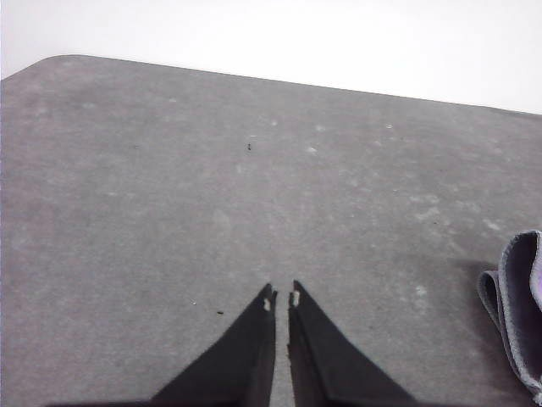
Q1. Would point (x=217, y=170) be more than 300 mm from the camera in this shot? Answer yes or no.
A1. yes

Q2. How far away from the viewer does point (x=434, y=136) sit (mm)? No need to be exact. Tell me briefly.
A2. I'd say 575 mm.

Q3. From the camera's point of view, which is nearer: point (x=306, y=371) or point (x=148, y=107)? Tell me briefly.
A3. Point (x=306, y=371), I think.

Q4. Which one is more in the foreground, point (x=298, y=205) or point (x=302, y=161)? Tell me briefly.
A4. point (x=298, y=205)

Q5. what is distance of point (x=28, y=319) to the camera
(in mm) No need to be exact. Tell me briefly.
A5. The depth is 231 mm.

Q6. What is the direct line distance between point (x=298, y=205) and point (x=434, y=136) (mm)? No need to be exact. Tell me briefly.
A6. roughly 309 mm

